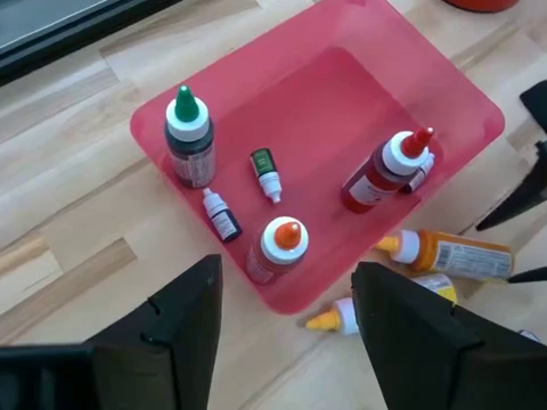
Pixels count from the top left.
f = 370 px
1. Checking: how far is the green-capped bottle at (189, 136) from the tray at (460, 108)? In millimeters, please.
247 mm
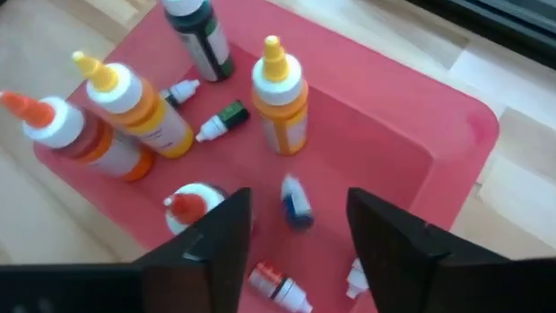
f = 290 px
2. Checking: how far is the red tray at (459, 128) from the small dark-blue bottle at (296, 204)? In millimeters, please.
129 mm
